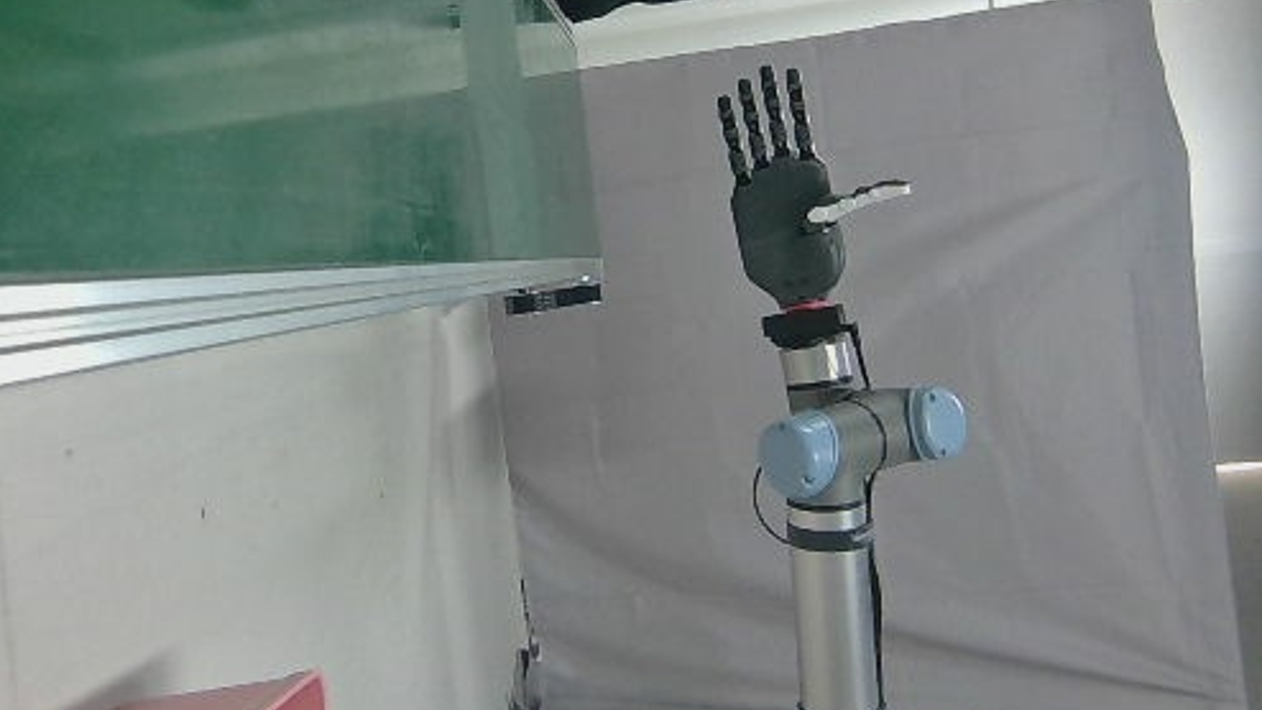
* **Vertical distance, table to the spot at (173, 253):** 0 centimeters
